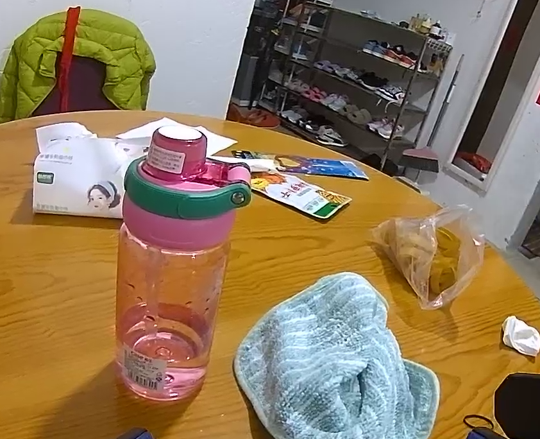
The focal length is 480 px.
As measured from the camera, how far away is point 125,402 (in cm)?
32.1

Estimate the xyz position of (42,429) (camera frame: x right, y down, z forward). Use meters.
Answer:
(-0.162, 0.135, 0.281)

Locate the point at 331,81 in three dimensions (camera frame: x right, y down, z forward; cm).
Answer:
(44.2, -105.5, 349.7)

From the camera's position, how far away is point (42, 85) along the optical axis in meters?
1.395

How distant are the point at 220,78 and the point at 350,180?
4.435ft

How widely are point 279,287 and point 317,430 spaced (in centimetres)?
21.4

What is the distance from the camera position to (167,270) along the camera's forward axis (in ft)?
0.920

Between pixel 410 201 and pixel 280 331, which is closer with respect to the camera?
pixel 280 331

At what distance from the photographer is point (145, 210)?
0.263 metres

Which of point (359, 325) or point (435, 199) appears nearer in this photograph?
point (359, 325)

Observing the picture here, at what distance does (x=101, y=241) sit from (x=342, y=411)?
32.4 cm

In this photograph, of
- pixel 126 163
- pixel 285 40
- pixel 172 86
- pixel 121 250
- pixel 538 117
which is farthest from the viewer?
pixel 285 40

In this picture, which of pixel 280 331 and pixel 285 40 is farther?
pixel 285 40

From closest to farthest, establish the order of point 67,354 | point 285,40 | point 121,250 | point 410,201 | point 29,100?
1. point 121,250
2. point 67,354
3. point 410,201
4. point 29,100
5. point 285,40

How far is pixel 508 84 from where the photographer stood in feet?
8.888

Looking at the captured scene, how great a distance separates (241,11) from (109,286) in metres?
1.762

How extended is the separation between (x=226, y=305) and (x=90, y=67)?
1.316 metres

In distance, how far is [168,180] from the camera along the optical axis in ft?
0.878

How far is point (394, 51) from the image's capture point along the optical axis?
9.783 feet

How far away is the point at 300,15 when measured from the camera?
3674 mm

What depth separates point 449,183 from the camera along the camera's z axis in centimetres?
300.0

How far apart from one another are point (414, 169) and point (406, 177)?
0.309ft

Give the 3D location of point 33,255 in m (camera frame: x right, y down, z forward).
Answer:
(-0.246, 0.027, 0.455)
